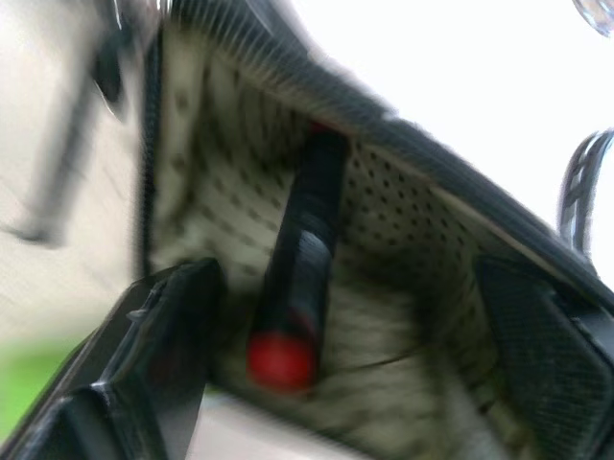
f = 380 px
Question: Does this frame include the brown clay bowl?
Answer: Nope

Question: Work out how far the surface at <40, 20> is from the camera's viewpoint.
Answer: Seen from the camera, the surface at <40, 20> lies at a depth of 11.9 cm.

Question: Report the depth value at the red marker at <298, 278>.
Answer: The range from the camera to the red marker at <298, 278> is 9.1 cm.

